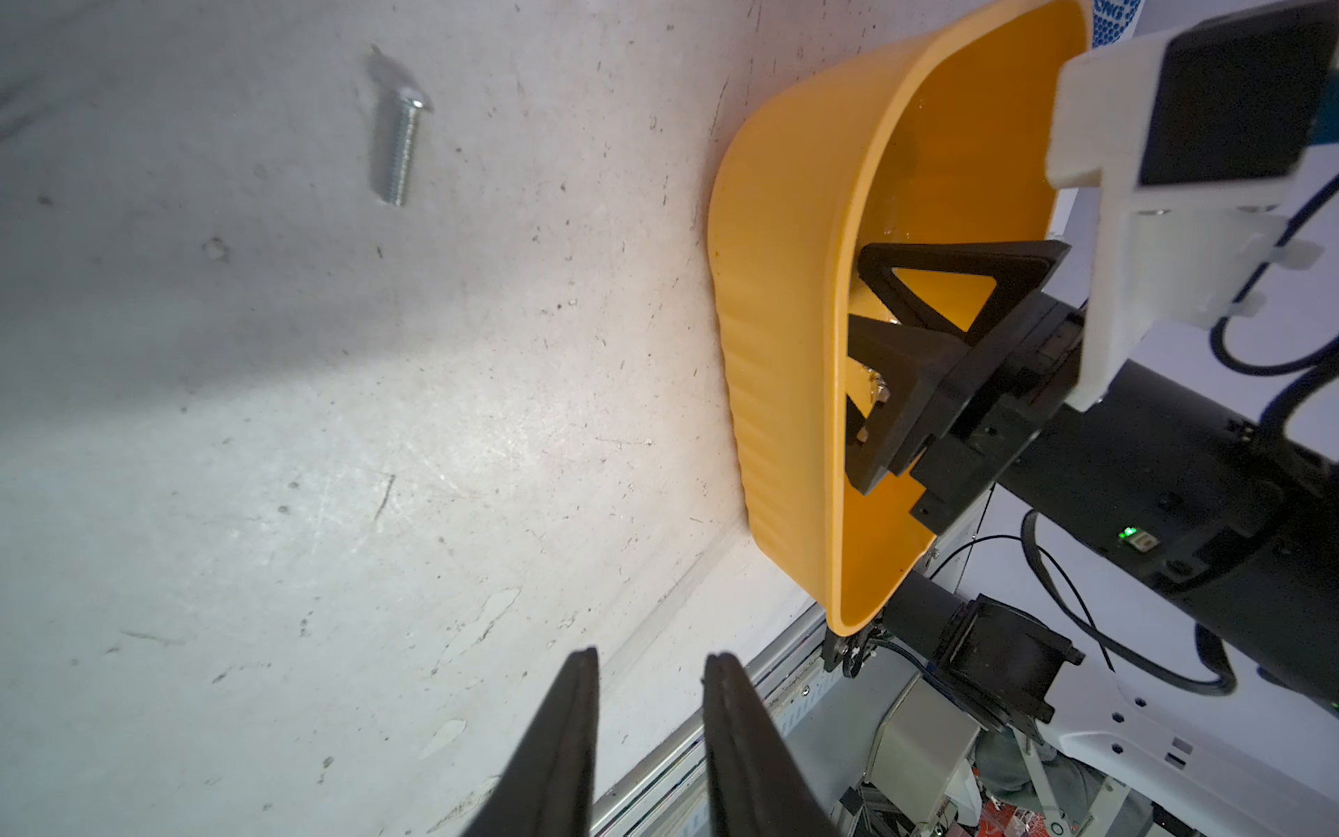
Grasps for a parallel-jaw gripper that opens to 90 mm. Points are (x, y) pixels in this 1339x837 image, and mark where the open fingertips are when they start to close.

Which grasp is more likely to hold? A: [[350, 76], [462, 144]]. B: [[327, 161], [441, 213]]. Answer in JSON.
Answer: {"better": "A", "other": "slips"}

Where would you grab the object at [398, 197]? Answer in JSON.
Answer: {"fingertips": [[260, 17], [515, 184]]}

